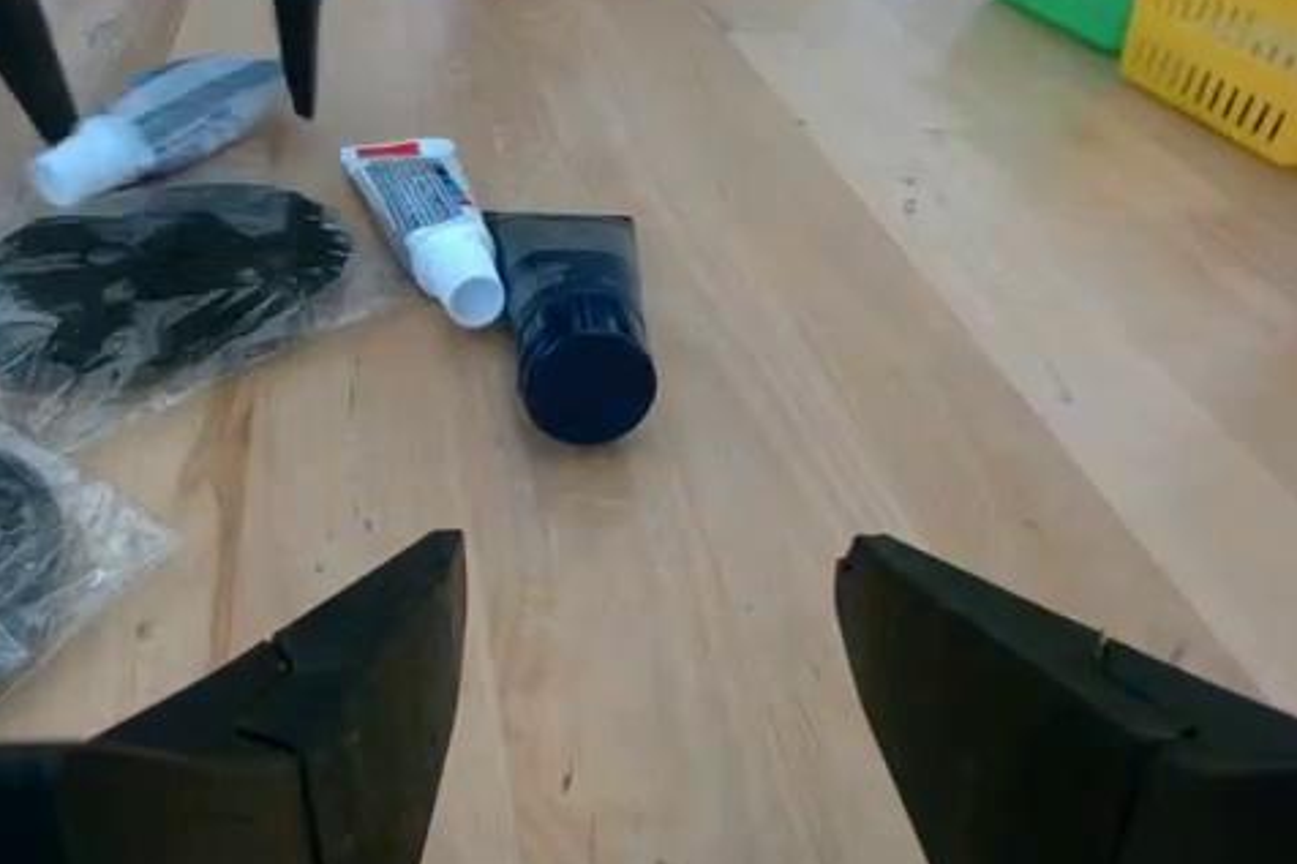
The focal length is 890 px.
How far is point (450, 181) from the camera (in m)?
0.26
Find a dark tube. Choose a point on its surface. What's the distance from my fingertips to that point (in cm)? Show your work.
Where the fingertips would meet: at (649, 565), depth ≈ 10.9 cm
Dark tube: at (573, 314), depth ≈ 19.7 cm
Ahead = object depth - fingertip depth = 19.7 - 10.9 = 8.8 cm
Right of the fingertips ≈ -0.8 cm
Down from the fingertips ≈ -4.0 cm
Straight-line distance = √(ahead² + right² + down²) = √(8.8² + (-0.8)² + (-4.0)²) = 9.7 cm
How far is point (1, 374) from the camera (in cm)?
20.5
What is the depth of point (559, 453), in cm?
20.2
